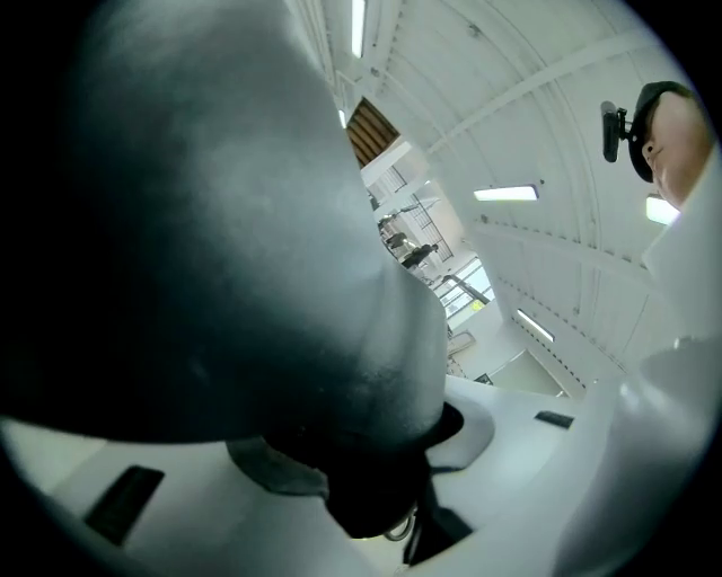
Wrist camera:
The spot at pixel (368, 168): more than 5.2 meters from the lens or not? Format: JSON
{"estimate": false}
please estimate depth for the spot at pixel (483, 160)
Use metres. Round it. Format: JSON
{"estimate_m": 2.0}
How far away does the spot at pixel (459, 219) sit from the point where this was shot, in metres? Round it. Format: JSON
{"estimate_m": 3.7}
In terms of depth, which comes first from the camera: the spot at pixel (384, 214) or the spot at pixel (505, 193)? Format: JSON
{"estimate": "spot at pixel (505, 193)"}
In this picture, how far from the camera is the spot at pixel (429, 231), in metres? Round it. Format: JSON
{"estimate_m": 7.0}
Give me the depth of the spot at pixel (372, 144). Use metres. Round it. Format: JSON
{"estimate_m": 3.7}
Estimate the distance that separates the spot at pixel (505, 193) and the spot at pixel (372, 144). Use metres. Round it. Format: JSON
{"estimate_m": 3.5}
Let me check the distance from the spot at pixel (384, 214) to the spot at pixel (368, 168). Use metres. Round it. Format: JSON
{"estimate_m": 1.1}
